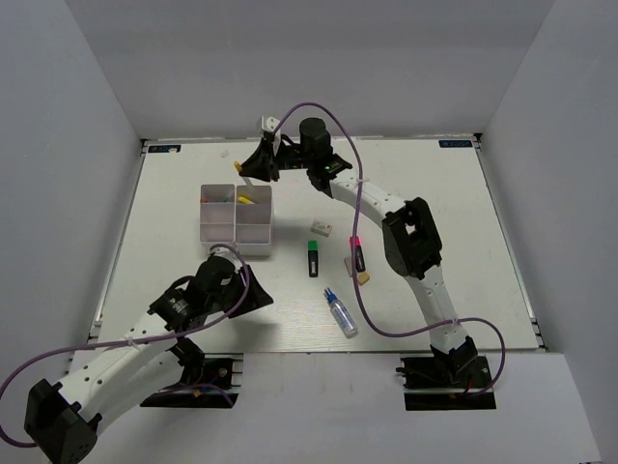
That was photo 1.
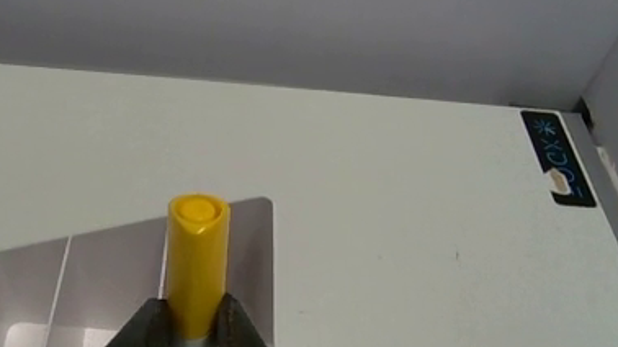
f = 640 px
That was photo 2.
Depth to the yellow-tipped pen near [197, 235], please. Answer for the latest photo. 5 in
